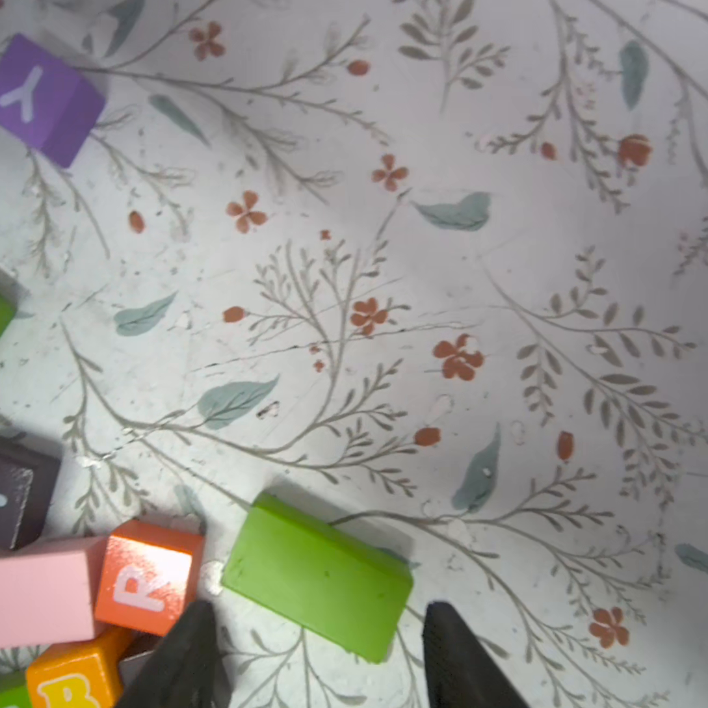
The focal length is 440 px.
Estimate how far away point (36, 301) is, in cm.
16.7
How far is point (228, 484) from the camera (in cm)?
16.4
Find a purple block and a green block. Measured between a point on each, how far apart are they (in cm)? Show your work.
Purple block: at (40, 100), depth ≈ 15.3 cm
Green block: at (331, 582), depth ≈ 14.6 cm
Offset across the image ≈ 18.5 cm
Depth offset = 15.3 - 14.6 = 0.7 cm
Distance = √(offset across the image² + depth offset²) = √(18.5² + 0.7²) = 18.5 cm
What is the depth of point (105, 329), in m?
0.17
